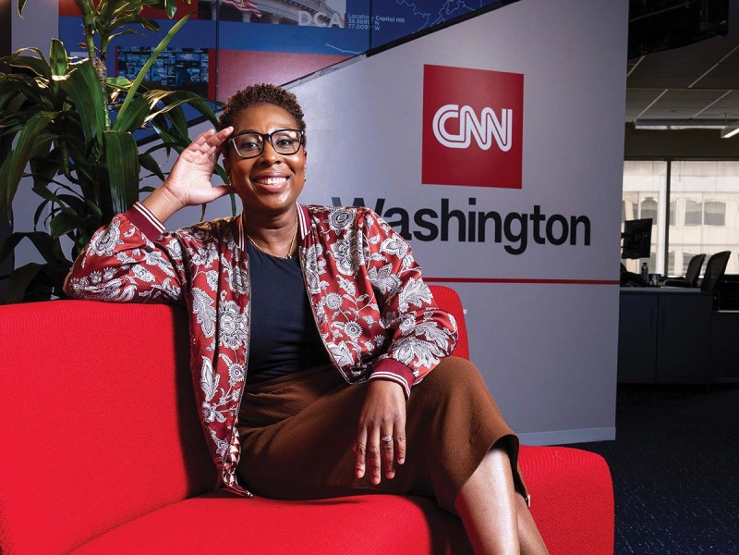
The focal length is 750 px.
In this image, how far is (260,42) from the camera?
3.83 metres

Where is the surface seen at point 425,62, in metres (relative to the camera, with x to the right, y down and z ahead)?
(0.31, -1.19, 4.14)

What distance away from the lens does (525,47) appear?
14.2 ft

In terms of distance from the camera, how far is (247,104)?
1.87 m

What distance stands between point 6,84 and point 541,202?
10.0 ft

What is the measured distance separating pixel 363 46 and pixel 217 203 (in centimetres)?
116

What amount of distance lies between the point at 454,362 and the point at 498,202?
2.82 meters

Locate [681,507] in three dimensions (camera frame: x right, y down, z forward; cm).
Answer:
(135, 100, 324)

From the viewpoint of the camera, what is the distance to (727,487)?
356 centimetres

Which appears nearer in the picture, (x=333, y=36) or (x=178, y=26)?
(x=178, y=26)

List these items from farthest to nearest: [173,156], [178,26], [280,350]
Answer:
[173,156] > [178,26] > [280,350]

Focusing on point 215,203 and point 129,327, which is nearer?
point 129,327

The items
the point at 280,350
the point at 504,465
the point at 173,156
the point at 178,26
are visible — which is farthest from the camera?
the point at 173,156

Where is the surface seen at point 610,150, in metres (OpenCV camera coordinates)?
(1.46, -0.77, 4.53)

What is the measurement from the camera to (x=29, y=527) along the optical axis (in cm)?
128

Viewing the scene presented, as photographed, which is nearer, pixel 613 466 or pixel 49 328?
pixel 49 328

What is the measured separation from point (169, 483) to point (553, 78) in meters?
3.51

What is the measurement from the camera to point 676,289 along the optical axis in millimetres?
6496

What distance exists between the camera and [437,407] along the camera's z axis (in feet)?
5.00

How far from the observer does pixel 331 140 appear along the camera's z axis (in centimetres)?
404

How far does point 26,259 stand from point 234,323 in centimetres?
228

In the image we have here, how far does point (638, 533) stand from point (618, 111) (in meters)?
2.61

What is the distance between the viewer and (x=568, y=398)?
14.8 feet
